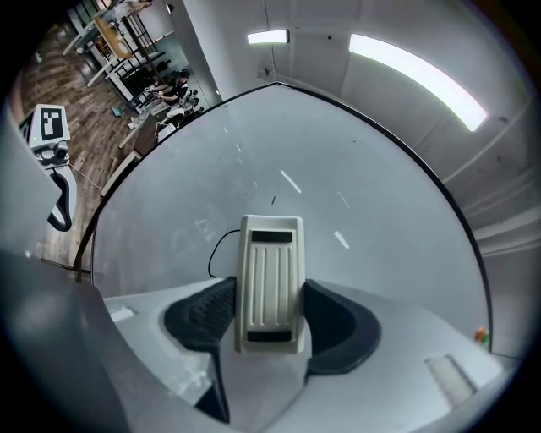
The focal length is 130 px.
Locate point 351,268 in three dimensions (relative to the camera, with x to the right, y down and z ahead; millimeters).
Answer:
(83, 56, 113)

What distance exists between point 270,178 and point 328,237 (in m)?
0.106

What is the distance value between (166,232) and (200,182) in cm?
9.7

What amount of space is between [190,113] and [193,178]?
117.56 inches

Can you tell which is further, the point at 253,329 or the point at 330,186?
the point at 330,186

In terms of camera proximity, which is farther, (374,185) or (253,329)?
(374,185)

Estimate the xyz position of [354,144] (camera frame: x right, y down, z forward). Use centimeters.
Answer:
(13.9, -11.7, 17.3)

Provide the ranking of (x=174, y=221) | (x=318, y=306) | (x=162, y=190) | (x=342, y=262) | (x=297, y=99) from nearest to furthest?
(x=318, y=306) → (x=342, y=262) → (x=174, y=221) → (x=162, y=190) → (x=297, y=99)

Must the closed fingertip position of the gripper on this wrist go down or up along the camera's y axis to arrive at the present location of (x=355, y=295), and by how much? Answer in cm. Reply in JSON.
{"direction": "down", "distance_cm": 2.9}

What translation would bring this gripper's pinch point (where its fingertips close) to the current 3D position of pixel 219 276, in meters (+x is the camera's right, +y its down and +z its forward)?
(-0.051, 0.017, 0.025)

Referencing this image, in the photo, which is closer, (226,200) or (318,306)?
(318,306)

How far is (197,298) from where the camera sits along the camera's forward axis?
0.055m

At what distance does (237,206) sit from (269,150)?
0.344ft

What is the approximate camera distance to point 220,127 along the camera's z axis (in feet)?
0.824

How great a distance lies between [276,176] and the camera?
0.170m

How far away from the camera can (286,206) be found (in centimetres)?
15.1

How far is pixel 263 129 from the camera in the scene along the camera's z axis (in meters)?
0.217

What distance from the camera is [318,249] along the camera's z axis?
0.127 metres

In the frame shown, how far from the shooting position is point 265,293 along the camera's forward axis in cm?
8.3

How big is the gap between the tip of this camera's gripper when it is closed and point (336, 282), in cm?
7.4

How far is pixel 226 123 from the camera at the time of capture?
253mm

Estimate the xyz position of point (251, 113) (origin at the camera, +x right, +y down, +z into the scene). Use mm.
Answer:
(-45, -237, 252)

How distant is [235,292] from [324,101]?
40.7 cm

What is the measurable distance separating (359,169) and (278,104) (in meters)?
0.253

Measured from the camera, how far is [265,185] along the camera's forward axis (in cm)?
16.6

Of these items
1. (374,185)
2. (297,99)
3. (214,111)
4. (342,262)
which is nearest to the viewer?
(342,262)

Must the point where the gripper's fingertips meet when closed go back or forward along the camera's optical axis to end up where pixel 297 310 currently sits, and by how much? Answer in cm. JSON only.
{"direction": "back", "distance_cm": 2.7}
